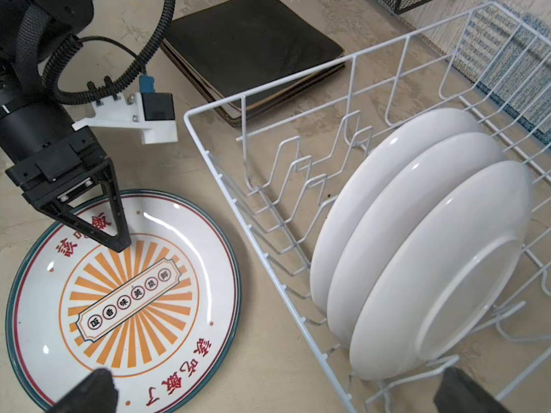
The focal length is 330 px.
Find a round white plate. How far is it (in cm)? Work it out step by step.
Location: (136, 311)
Edge pixels: (16, 275), (232, 337)
Apparent span = sqrt((232 - 16)^2 + (337 - 275)^2) = 225 px
True span: about 21.5 cm
Depth = focal length * true span / apparent span = 330 * 21.5 / 225 = 31.5 cm
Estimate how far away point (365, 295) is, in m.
0.224
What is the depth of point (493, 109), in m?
0.516
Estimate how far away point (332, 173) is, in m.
0.432
